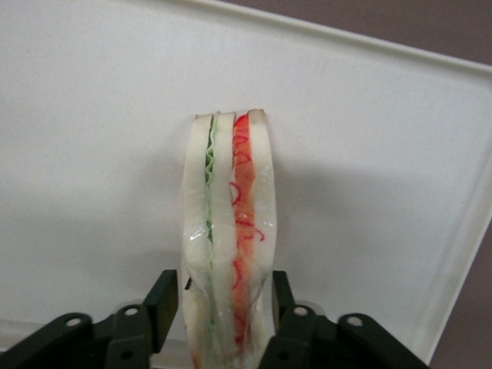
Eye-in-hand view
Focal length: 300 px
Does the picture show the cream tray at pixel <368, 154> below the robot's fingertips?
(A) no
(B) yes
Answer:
A
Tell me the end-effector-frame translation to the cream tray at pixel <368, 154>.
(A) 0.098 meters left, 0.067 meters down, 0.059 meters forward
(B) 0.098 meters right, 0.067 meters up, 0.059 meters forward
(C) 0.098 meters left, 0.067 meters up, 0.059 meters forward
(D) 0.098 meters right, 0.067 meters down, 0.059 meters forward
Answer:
B
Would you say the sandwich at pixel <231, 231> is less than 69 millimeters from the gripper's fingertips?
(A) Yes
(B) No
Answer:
A
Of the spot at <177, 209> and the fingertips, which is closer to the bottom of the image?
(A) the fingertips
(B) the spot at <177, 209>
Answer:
A
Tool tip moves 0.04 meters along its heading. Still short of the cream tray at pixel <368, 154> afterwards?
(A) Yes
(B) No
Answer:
A
